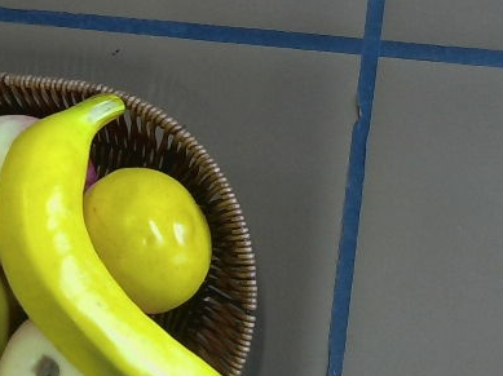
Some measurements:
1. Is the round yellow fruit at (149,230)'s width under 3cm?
No
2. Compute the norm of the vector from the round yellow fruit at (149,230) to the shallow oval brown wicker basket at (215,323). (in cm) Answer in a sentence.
I'd say 8.2cm.
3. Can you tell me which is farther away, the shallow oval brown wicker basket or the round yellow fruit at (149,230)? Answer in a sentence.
The shallow oval brown wicker basket is farther.
